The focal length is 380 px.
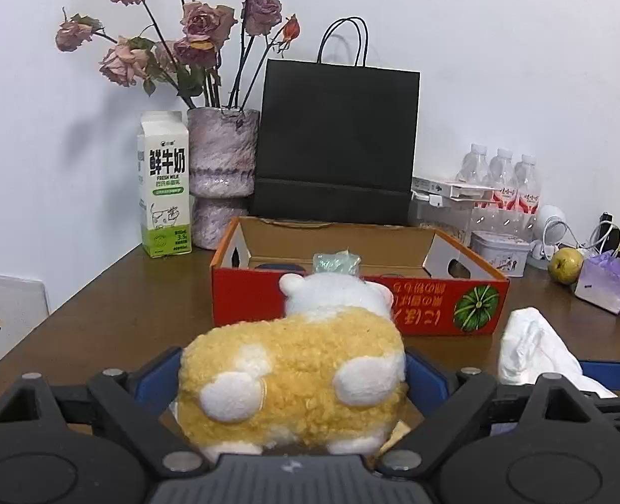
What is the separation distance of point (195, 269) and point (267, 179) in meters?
0.184

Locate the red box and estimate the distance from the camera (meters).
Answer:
[422,311], 0.384 meters

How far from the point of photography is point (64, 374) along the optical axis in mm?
268

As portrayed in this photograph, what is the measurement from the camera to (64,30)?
0.422 meters

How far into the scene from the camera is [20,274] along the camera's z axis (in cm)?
76.6

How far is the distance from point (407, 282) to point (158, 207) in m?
0.396

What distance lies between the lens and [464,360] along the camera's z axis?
1.157 ft

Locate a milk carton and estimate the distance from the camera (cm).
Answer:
(163,192), 55.0 cm

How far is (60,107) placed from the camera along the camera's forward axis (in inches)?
25.58

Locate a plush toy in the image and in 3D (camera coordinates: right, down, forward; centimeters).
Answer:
(295,377), at (-0.4, 4.1, 11.7)

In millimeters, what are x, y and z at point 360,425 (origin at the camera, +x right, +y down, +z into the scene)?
(18, 58, 116)

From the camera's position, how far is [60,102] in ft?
2.122

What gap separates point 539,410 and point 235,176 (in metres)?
0.569

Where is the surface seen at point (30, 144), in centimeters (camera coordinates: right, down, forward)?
(-64.9, -25.7, 67.0)

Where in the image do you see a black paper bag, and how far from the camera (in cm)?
(338, 141), 58.3 cm

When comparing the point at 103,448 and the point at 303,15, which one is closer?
the point at 103,448

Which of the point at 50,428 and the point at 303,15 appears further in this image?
the point at 303,15

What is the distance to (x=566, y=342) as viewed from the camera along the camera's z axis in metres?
0.393

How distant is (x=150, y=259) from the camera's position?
1.845 ft

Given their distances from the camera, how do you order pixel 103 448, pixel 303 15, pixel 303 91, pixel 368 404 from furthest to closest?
pixel 303 15
pixel 303 91
pixel 368 404
pixel 103 448
